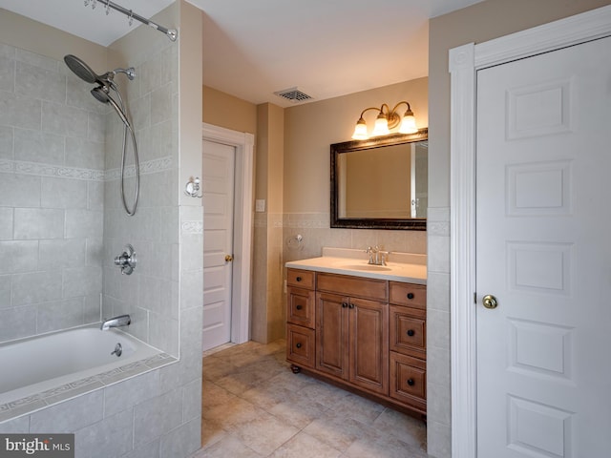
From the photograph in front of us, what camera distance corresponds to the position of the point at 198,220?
184 centimetres

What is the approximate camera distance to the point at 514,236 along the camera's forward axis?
1.58 metres

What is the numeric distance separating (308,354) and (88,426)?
1557 mm

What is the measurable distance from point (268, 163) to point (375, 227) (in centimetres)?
127

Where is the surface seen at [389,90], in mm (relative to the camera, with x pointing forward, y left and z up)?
(2801, -701, 1166)

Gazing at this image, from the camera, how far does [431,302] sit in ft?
5.98

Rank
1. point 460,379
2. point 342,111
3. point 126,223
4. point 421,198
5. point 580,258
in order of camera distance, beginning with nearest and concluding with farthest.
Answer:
point 580,258
point 460,379
point 126,223
point 421,198
point 342,111

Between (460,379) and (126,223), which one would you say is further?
(126,223)

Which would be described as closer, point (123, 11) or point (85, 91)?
point (123, 11)

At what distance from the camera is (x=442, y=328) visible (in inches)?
69.9

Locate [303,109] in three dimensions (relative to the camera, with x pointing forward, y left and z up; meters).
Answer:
(3.36, 0.02, 1.20)

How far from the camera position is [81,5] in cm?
180

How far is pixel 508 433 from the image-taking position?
1.60 metres

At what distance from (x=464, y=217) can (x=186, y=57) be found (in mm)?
1674

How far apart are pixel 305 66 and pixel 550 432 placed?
8.61ft

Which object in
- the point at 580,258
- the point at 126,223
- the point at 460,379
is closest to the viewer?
the point at 580,258

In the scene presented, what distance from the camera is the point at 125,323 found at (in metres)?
2.04

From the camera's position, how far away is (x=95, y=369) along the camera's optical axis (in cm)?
158

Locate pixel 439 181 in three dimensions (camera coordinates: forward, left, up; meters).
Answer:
(1.78, -0.72, 0.25)

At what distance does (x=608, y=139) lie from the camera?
1.38m

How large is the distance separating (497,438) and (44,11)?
3292 millimetres

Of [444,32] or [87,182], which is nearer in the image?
[444,32]

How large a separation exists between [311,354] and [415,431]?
2.92 ft
